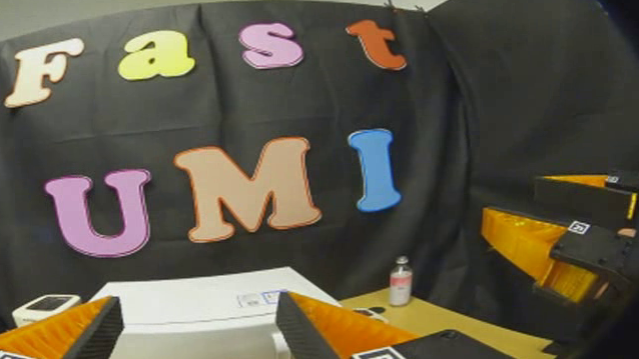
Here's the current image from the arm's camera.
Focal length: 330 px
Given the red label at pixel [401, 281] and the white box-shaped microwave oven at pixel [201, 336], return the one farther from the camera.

red label

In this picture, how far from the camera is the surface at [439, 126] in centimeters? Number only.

103.5

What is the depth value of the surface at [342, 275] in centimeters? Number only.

93.5

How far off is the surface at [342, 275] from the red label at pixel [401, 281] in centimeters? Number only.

21.5

